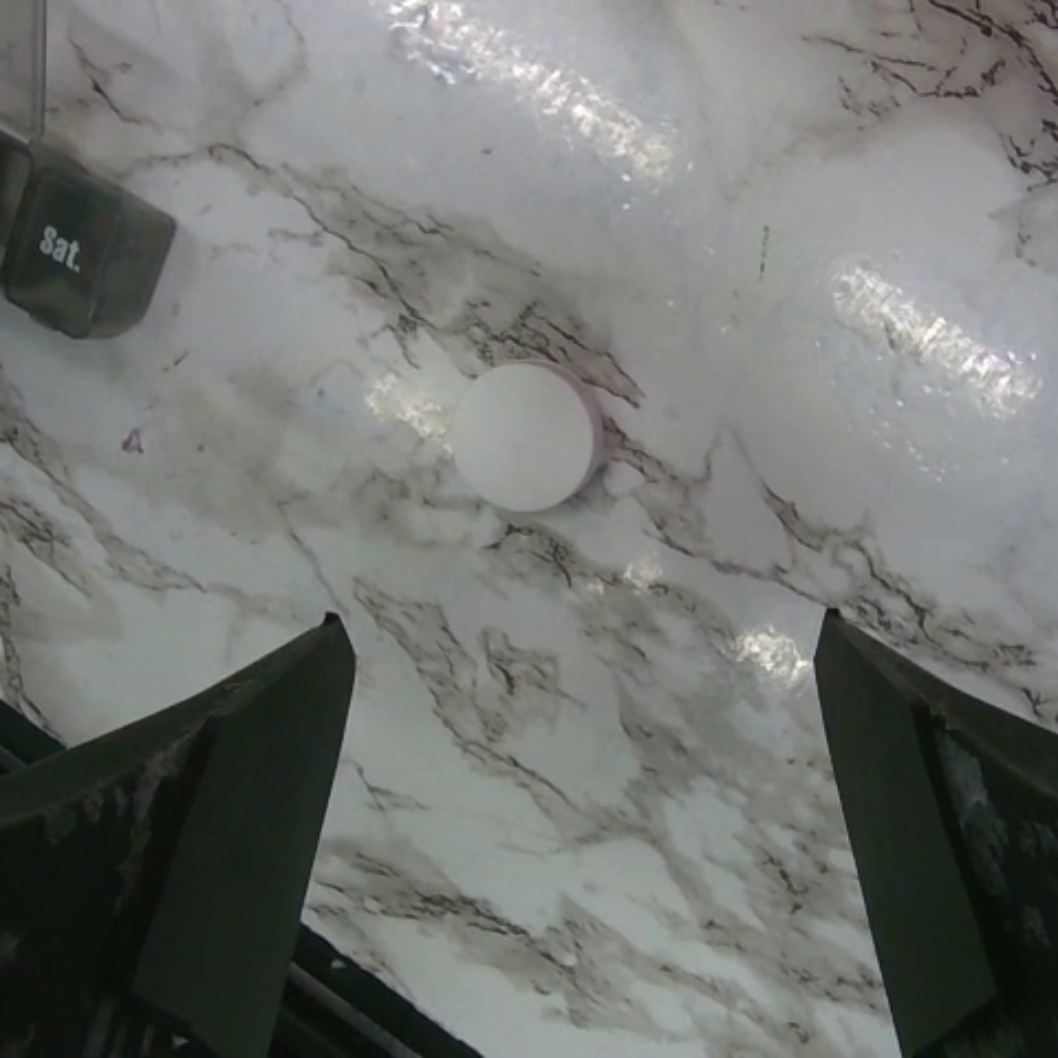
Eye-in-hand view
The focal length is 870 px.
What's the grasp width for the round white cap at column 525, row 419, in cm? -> 3.9 centimetres, roughly.
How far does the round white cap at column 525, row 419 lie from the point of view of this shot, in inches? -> I'd say 8.8 inches.
